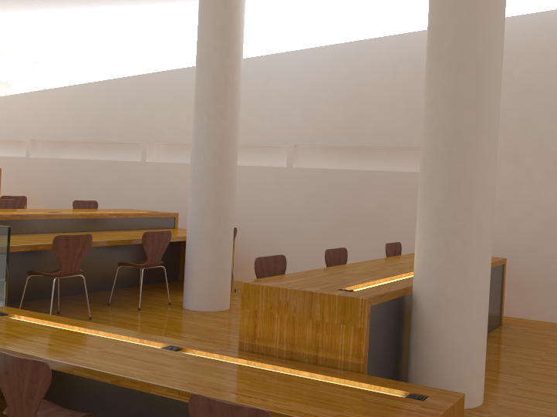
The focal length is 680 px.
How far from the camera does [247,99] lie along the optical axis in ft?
26.8

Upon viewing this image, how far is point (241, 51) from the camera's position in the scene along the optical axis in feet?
20.5

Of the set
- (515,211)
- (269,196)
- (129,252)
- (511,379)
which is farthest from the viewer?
(269,196)

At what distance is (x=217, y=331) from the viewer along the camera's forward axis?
5369 millimetres

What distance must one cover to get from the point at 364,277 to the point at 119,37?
6.45m

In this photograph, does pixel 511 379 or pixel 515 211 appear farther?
pixel 515 211

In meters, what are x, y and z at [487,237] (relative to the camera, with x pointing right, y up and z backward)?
(1.14, -0.16, -3.69)

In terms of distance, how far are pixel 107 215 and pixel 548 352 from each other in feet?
14.4

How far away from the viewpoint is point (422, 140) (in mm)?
3814

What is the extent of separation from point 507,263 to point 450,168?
3.34 m

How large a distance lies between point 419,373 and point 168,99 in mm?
5961

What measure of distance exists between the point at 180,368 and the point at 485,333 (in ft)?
5.46

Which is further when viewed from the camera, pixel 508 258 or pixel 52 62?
pixel 52 62

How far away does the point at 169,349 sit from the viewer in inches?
149

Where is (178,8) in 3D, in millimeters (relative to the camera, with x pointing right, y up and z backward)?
(-1216, 2439, -8388)

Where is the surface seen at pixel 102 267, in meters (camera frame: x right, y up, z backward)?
(-1.77, -0.59, -6.99)

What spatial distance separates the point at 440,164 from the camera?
3.67 metres

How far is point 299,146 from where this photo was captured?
7972 millimetres

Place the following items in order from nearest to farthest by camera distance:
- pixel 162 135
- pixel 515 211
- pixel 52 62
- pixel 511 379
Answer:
pixel 511 379 → pixel 515 211 → pixel 162 135 → pixel 52 62

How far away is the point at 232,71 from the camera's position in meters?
6.15

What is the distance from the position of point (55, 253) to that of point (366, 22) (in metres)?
4.22

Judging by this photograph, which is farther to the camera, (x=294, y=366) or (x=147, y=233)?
(x=147, y=233)

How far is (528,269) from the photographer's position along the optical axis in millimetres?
6505
